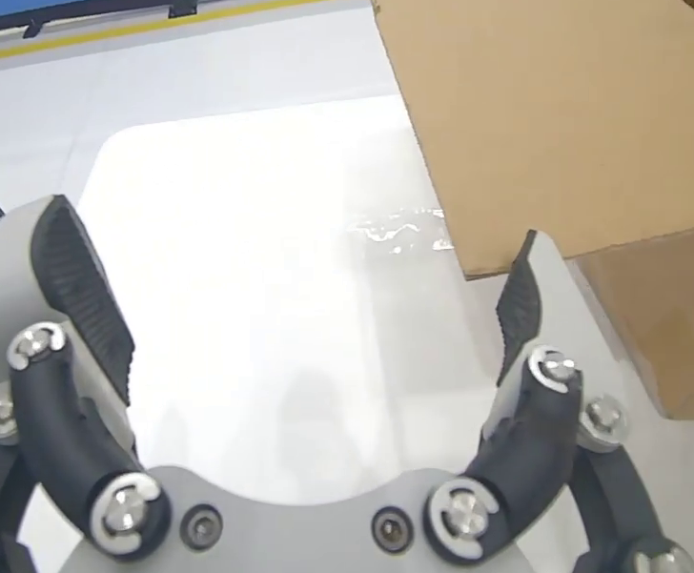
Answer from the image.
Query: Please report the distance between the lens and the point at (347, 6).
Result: 1850 mm or so.
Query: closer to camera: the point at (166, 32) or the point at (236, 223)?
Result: The point at (236, 223) is closest.
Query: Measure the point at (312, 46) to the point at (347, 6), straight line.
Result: My estimate is 375 mm.
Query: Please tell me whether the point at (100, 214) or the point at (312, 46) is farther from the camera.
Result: The point at (312, 46) is deeper.
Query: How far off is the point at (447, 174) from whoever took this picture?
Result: Roughly 171 mm.
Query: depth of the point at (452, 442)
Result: Around 244 mm.
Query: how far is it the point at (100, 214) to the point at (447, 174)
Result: I get 283 mm.
